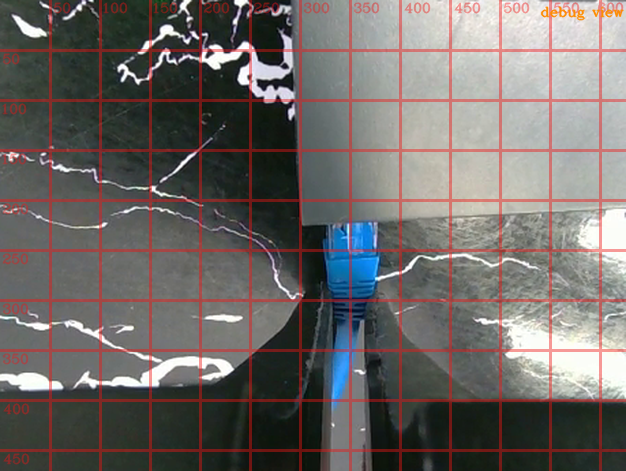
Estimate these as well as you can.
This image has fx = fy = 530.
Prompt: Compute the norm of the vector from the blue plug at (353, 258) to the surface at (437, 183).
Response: 34 millimeters

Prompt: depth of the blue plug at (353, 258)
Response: 134 millimeters

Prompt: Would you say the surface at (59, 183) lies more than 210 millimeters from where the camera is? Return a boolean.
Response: false

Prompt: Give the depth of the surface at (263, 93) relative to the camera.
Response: 123 millimeters

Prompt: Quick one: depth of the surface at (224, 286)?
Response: 151 millimeters

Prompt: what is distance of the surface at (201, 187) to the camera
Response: 135 millimeters

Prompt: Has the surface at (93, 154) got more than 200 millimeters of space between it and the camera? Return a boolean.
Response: false

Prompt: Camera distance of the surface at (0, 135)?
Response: 125 millimeters

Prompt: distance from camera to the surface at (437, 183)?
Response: 109 millimeters

